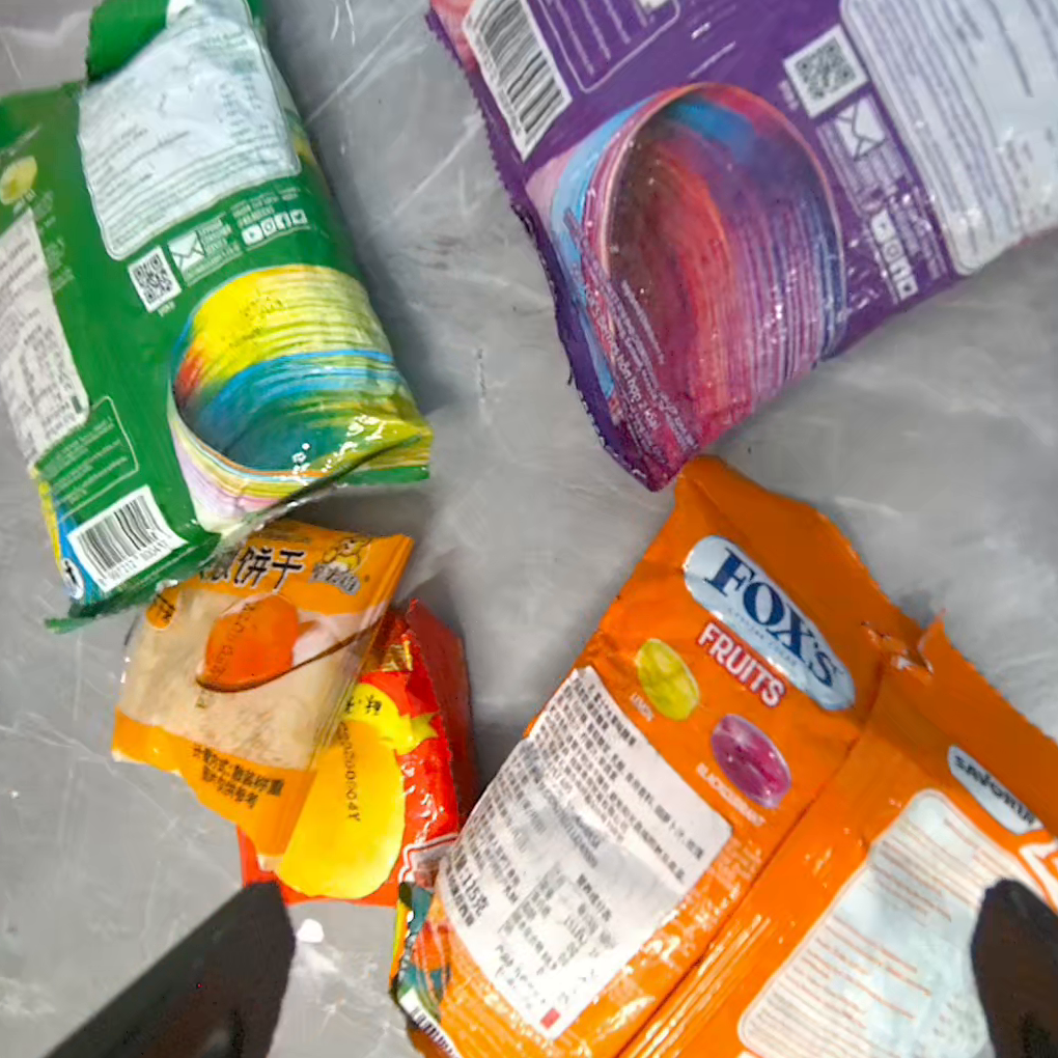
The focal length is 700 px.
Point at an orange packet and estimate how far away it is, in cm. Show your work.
Position in the image: (697, 729)
Edges: (528, 734), (756, 874)
Apparent size = √((756 - 528)² + (874 - 734)²) = 268 px
Actual size ≈ 5.7 cm
Distance from the camera = focal length · actual size / apparent size = 700 · 5.7 / 268 = 14.9 cm
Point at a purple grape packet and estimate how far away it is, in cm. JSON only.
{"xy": [794, 111], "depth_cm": 13.6}
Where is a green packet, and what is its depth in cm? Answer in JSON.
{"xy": [199, 379], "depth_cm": 18.1}
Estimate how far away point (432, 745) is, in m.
0.181
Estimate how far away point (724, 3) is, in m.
0.137
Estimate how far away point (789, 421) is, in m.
0.171
